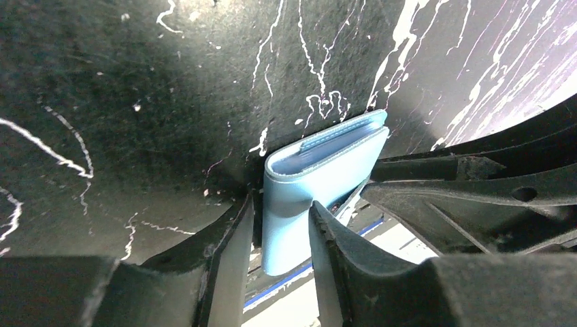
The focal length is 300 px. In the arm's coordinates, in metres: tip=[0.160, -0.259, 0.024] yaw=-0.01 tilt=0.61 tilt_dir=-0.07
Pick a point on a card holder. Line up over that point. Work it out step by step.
Card holder: pixel (317, 169)
Where the gripper would land: (278, 201)
Gap right in the picture: about 0.016 m
Gap up in the picture: about 0.023 m
Picture right, in the arm's axes = (cos(yaw), sin(yaw)) = (cos(-0.01), sin(-0.01)) = (1.000, -0.010)
Picture up, in the arm's axes = (-sin(yaw), cos(yaw)) = (0.010, 1.000)
Move = gap right * picture right + gap up * picture up = 0.016 * (1.000, -0.010) + 0.023 * (0.010, 1.000) = (0.016, 0.023) m
Goal = tip + move = (0.160, -0.259) + (0.016, 0.023) = (0.176, -0.236) m
Distance to move = sqrt(0.016^2 + 0.023^2) = 0.028 m
Lined up to begin with (within 0.02 m)? 0.028 >= 0.02, so no
